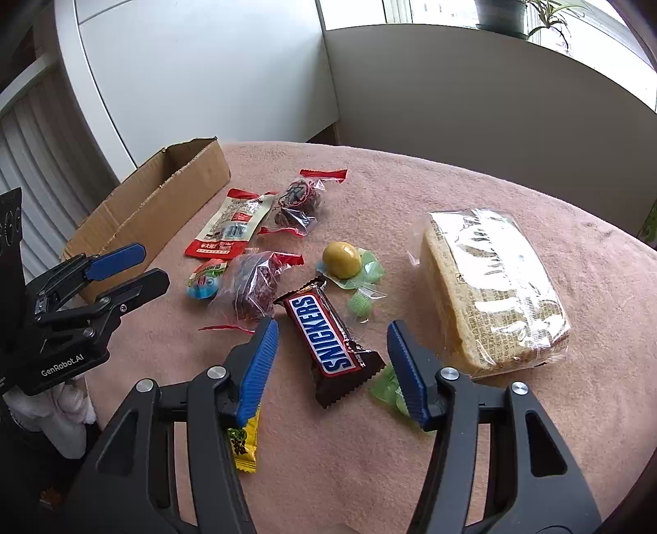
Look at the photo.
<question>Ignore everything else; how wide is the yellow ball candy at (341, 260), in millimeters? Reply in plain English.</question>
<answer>The yellow ball candy at (341, 260) is roughly 29 mm across.</answer>
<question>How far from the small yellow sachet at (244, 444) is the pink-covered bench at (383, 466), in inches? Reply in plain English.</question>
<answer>The estimated distance from the small yellow sachet at (244, 444) to the pink-covered bench at (383, 466) is 3.0 in.</answer>
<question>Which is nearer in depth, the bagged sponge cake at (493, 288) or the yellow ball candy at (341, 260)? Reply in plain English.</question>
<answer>The bagged sponge cake at (493, 288) and the yellow ball candy at (341, 260) differ in depth, and the closer of them is the bagged sponge cake.</answer>
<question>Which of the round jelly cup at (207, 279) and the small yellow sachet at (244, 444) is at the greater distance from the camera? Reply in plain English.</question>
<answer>Of the round jelly cup at (207, 279) and the small yellow sachet at (244, 444), the more remote from the camera is the round jelly cup.</answer>
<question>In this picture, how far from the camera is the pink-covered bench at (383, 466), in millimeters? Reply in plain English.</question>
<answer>The camera is separated from the pink-covered bench at (383, 466) by 99 mm.</answer>
